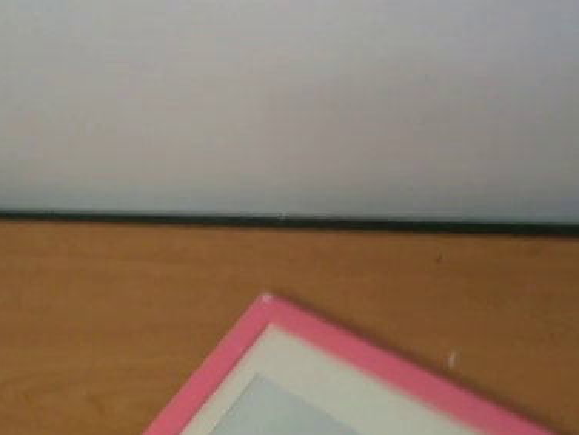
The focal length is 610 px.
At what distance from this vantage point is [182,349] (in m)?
0.501

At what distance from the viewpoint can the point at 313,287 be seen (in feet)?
1.732

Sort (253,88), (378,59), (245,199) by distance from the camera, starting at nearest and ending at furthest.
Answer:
(378,59), (253,88), (245,199)

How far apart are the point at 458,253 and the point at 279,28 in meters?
0.243

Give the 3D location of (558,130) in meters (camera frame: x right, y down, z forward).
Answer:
(0.213, -0.068, 0.490)

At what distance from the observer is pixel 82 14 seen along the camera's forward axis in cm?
48.2

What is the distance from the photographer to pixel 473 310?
0.490 meters

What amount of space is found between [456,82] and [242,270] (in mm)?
242

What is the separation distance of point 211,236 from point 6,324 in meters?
0.209

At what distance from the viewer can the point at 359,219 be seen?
59.1 cm

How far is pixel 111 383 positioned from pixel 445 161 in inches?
13.41

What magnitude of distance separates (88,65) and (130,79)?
3.7cm

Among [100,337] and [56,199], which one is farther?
[56,199]

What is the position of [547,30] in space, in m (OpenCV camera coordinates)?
(0.179, -0.130, 0.434)

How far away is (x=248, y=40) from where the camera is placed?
0.477 meters

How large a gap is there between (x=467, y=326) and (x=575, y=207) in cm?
16.1

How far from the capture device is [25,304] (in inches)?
22.01

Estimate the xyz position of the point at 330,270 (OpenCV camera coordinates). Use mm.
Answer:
(36, 48, 538)

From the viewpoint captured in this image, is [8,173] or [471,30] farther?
[8,173]

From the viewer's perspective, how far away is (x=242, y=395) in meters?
0.456

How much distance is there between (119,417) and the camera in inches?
18.27

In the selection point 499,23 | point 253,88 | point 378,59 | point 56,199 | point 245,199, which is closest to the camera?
point 499,23
